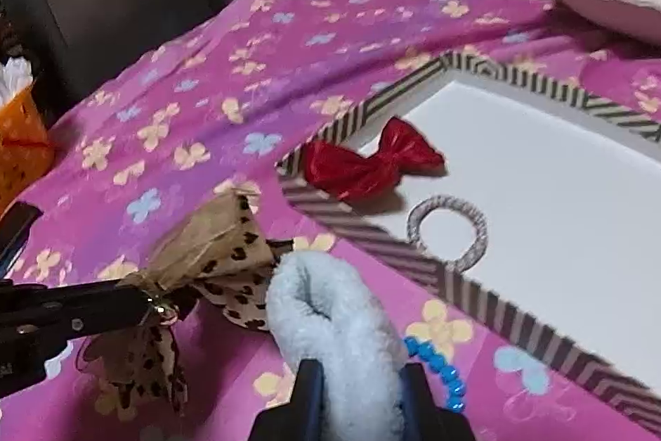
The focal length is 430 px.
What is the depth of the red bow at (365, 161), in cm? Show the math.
Physical size ≈ 9.7 cm
Edges: (305, 178), (429, 144)
Apparent size = √((429 − 305)² + (178 − 144)²) = 129 px
Distance = focal length × physical size ÷ apparent size = 430 × 9.7 ÷ 129 = 32.3 cm
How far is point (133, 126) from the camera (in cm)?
48.9
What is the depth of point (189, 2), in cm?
121.8
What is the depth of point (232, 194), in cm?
18.2
